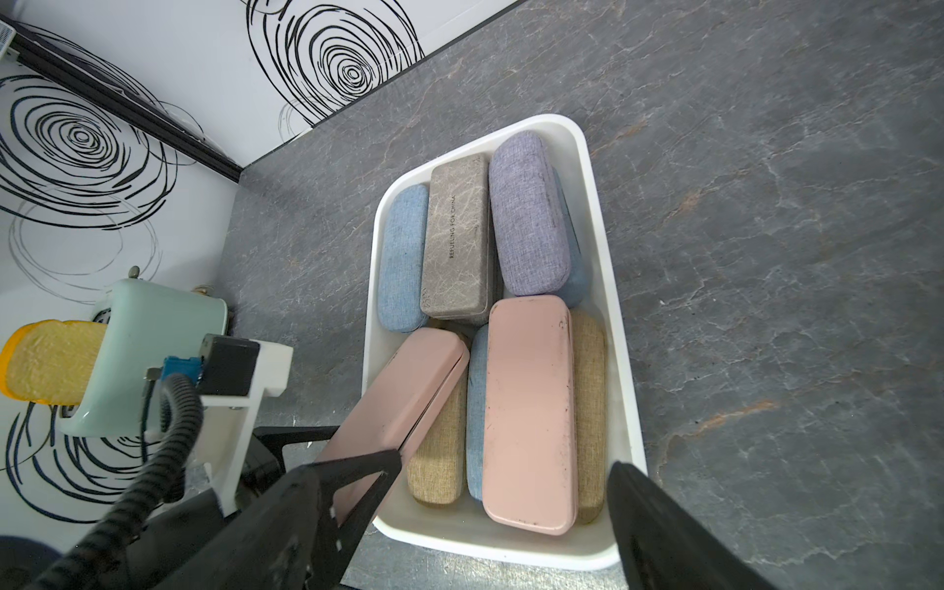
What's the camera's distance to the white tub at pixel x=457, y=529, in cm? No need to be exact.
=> 28 centimetres
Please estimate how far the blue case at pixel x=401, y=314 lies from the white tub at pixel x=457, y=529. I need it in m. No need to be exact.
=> 0.19 metres
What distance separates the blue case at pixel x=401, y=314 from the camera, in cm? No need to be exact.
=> 34 centimetres
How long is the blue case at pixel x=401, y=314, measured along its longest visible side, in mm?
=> 158 millimetres
